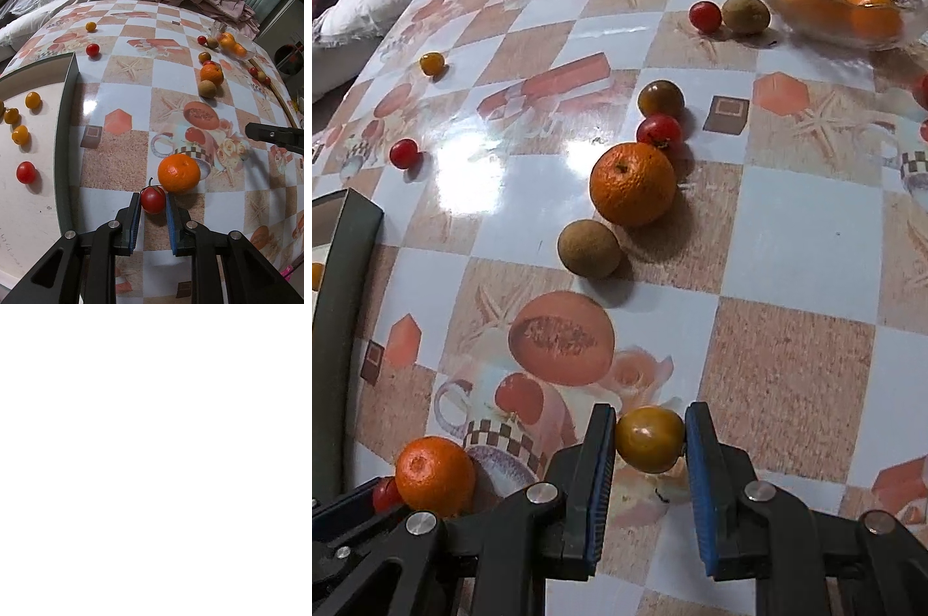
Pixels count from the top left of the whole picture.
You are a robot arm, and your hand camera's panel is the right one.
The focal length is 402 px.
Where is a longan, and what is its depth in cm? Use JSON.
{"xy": [590, 248], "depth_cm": 15.7}
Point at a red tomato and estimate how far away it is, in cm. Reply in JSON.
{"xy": [659, 130], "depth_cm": 16.5}
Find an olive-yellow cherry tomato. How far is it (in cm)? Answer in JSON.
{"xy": [649, 439], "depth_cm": 10.9}
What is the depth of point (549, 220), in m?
0.189
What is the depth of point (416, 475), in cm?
14.3
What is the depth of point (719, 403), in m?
0.150
